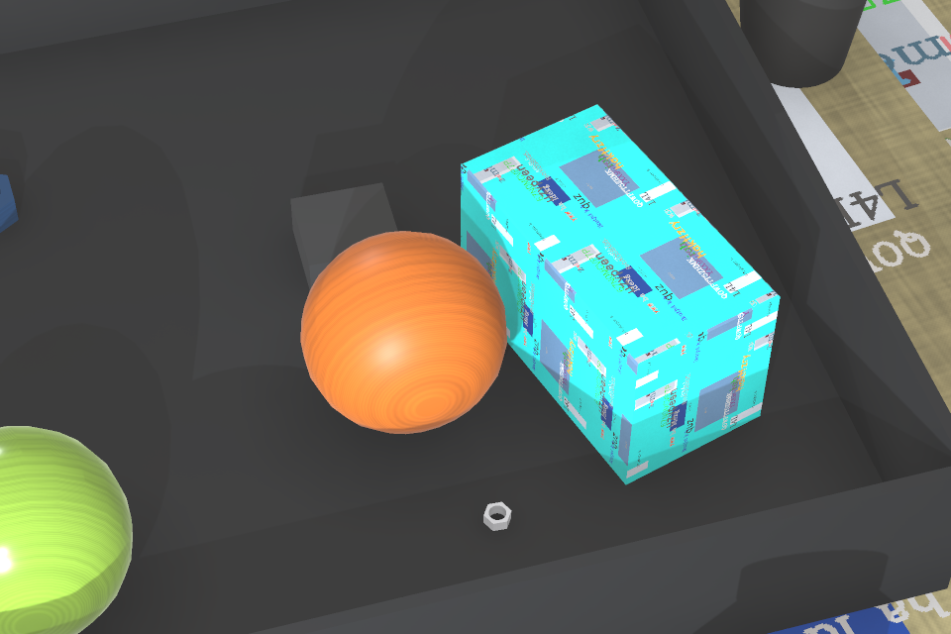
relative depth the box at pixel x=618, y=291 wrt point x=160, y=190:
-13.6cm
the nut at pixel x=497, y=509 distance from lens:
88.8cm
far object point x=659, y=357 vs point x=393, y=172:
Point x=393, y=172
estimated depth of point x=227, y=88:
104.5cm
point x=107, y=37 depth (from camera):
106.7cm
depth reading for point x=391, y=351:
85.7cm
